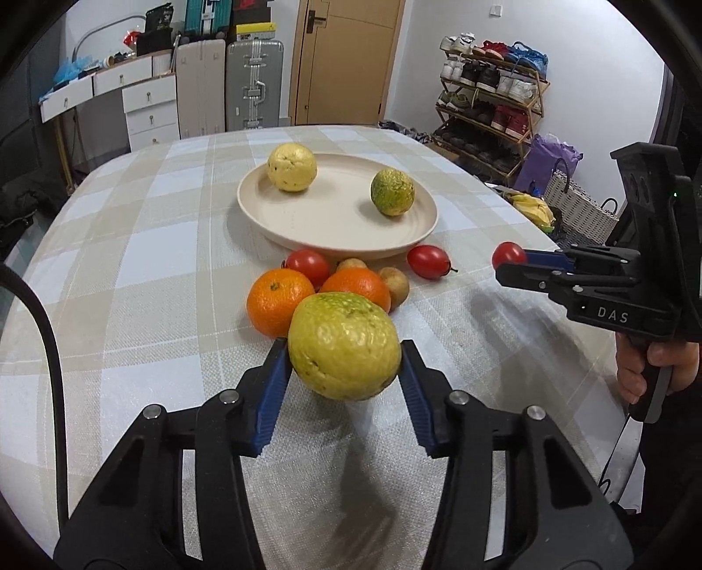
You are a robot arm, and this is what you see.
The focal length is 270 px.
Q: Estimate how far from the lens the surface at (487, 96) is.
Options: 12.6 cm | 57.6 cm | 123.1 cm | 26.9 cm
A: 123.1 cm
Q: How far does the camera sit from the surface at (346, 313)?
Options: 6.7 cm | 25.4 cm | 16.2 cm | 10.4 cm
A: 10.4 cm
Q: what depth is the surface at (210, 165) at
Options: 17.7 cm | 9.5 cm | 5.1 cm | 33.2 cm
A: 33.2 cm
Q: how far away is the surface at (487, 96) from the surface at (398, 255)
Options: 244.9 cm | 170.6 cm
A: 170.6 cm
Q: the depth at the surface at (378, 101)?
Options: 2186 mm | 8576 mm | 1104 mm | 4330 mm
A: 2186 mm
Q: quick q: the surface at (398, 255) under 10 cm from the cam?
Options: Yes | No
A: No
